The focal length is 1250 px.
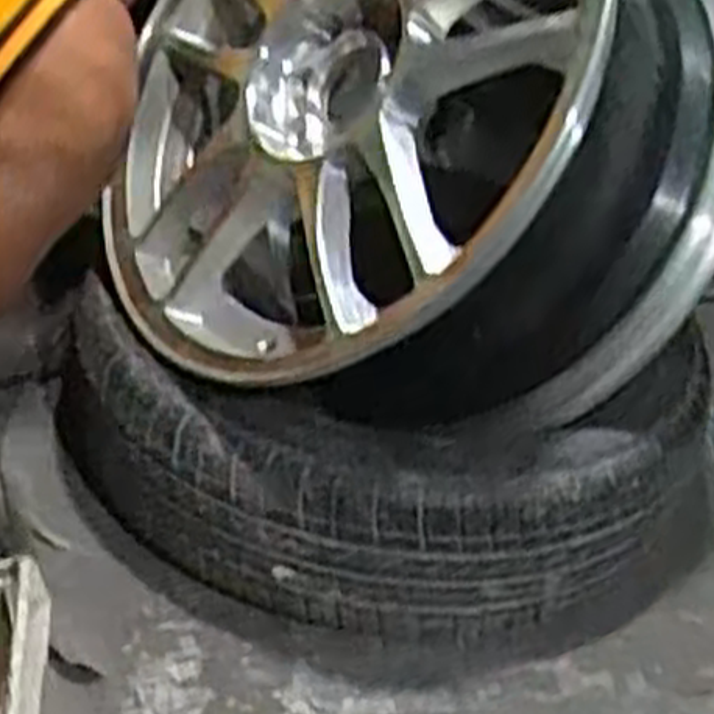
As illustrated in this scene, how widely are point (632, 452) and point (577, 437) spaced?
4.2 cm

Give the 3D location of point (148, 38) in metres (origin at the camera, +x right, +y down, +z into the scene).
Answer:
(-0.172, -0.263, 1.026)

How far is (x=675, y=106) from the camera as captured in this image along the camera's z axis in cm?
82.6

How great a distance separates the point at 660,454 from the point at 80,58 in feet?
1.561

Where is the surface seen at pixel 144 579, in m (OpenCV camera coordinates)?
(-0.154, 0.161, 0.916)

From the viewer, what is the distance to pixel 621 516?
2.848ft

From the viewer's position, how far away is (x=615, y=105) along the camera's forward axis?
2.601 feet

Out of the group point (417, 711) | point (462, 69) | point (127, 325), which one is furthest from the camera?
point (127, 325)

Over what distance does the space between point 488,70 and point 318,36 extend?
0.191m

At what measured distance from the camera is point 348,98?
902 millimetres

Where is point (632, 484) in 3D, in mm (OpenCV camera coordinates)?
(189, 87, 866)

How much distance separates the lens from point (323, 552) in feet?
2.774

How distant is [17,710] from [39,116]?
306mm

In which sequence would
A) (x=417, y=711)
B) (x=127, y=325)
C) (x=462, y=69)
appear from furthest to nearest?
(x=127, y=325) > (x=417, y=711) > (x=462, y=69)

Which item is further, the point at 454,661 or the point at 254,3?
the point at 254,3

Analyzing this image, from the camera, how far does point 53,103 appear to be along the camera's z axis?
66.4cm

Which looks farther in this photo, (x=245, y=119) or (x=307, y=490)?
(x=245, y=119)

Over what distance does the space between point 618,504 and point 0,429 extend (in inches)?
19.80

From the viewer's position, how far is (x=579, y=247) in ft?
2.724

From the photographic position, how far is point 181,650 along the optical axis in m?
0.869

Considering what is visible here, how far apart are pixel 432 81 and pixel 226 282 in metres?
0.241

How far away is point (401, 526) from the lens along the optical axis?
2.721 ft
